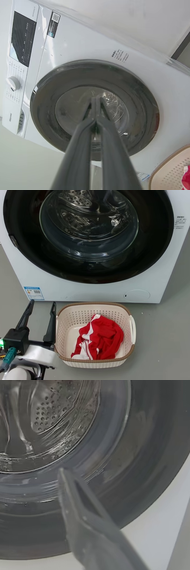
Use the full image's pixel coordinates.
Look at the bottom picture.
Which of the door seen at (25, 403) and the surface at (187, 532) is the camera farther from? -> In this photo, of the door seen at (25, 403) and the surface at (187, 532), the more distant one is the surface at (187, 532).
Find the depth of the surface at (47, 499). -> The surface at (47, 499) appears at a camera distance of 20.2 in.
Find the distance between the surface at (36, 415) and the camera. -> The image puts the surface at (36, 415) at a depth of 19.1 in.
Give me the depth of the surface at (110, 474). -> The camera's distance to the surface at (110, 474) comes out to 19.7 in.
What's the 3D distance the door seen at (25, 403) to the surface at (140, 451)? -> Straight-line distance, the door seen at (25, 403) to the surface at (140, 451): 7.7 in.
What's the depth of the surface at (129, 419) in this frame? -> Along the camera's viewing axis, the surface at (129, 419) is 18.6 in out.
